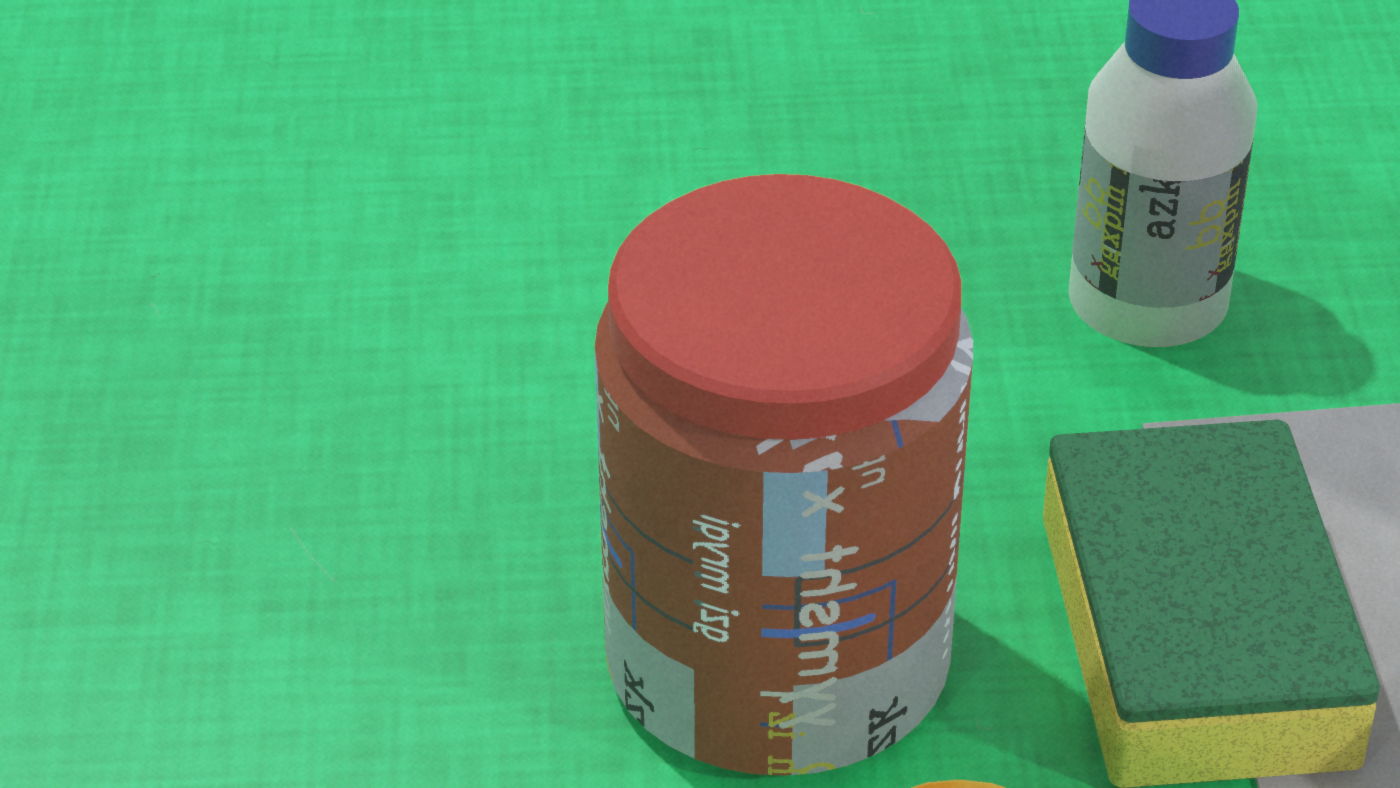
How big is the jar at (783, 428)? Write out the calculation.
Physical span ≈ 14.8 cm
Edges: (783, 174), (783, 774)
Span in pixels = 774 - 174 = 600 px
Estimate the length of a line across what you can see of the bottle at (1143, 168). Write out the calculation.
Physical span ≈ 4.6 cm
Edges: (1081, 162), (1247, 179)
Span in pixels = √((1247 - 1081)² + (179 - 162)²) = 167 px
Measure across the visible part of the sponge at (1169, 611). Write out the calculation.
Physical span ≈ 6.9 cm
Edges: (1073, 636), (1338, 568)
Span in pixels = √((1338 - 1073)² + (636 - 568)²) = 274 px
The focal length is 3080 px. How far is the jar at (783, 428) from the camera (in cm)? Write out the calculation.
Distance from the camera = focal length · physical span / span in pixels = 3080 · 14.8 / 600 = 76.0 cm
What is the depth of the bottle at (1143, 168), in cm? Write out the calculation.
Distance from the camera = focal length · physical span / span in pixels = 3080 · 4.6 / 167 = 84.8 cm
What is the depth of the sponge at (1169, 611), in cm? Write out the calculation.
Distance from the camera = focal length · physical span / span in pixels = 3080 · 6.9 / 274 = 77.6 cm
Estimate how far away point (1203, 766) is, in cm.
76.0
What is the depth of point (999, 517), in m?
0.84
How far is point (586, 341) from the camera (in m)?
0.89
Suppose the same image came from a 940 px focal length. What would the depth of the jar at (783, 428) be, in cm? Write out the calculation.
Distance from the camera = focal length · physical span / span in pixels = 940 · 14.8 / 600 = 23.2 cm
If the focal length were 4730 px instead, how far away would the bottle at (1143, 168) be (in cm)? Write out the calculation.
Distance from the camera = focal length · physical span / span in pixels = 4730 · 4.6 / 167 = 130.3 cm
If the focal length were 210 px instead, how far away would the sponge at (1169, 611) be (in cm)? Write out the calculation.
Distance from the camera = focal length · physical span / span in pixels = 210 · 6.9 / 274 = 5.3 cm
